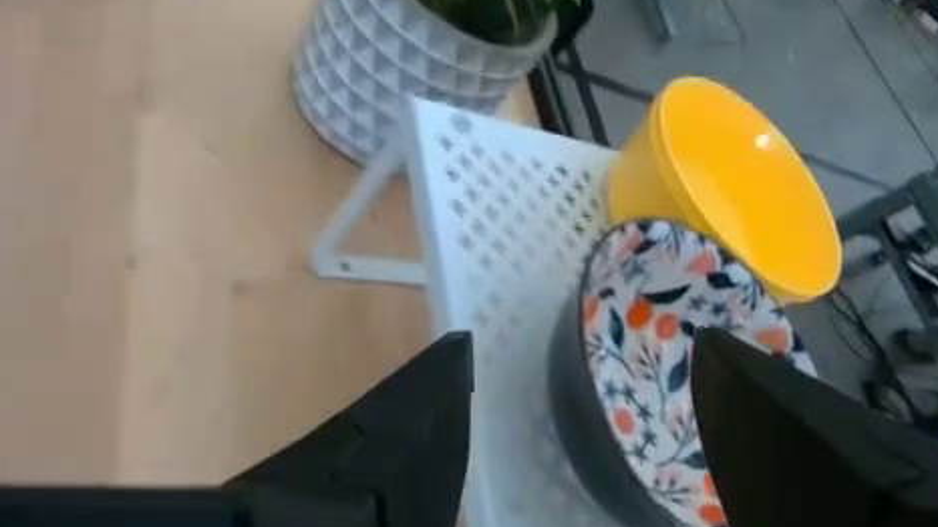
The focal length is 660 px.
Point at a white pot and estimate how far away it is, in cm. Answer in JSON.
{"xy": [383, 51], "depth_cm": 35.3}
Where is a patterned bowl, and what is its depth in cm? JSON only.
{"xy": [665, 286], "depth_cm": 24.9}
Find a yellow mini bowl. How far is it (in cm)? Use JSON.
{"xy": [709, 171], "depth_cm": 35.3}
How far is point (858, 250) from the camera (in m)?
2.736
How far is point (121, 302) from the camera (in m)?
0.299
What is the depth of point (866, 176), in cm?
339.4
